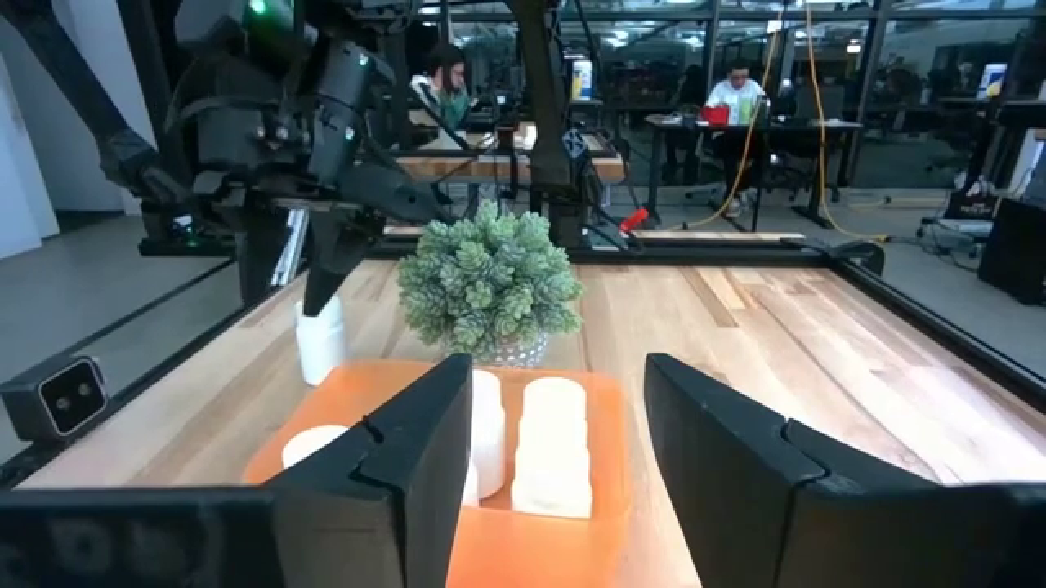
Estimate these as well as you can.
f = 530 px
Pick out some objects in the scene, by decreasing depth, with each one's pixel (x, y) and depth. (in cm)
1. red box: [718, 115]; 340.6 cm
2. office desk: [661, 124]; 338.3 cm
3. office desk: [486, 169]; 173.1 cm
4. office desk: [808, 345]; 52.2 cm
5. white bottle: [322, 343]; 43.8 cm
6. green potted plant: [491, 286]; 39.3 cm
7. black camera: [51, 400]; 36.0 cm
8. white bottle: [553, 467]; 24.2 cm
9. orange plastic bin: [494, 546]; 23.4 cm

